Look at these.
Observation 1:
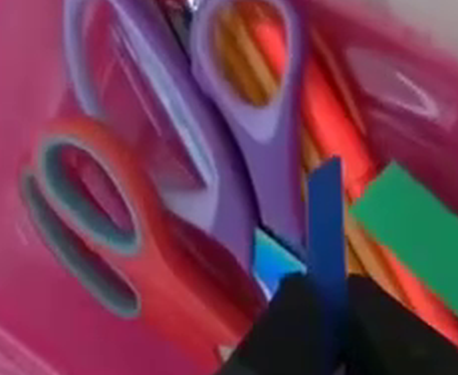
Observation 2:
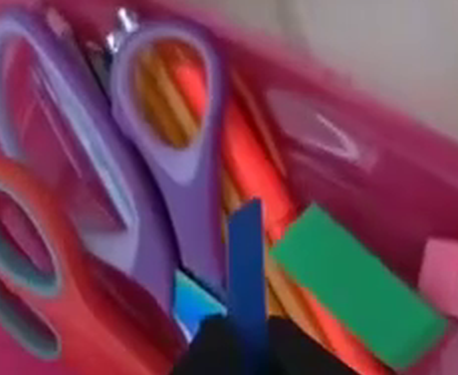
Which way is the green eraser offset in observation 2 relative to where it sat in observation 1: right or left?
Left
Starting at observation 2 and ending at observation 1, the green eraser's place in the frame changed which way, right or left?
Right
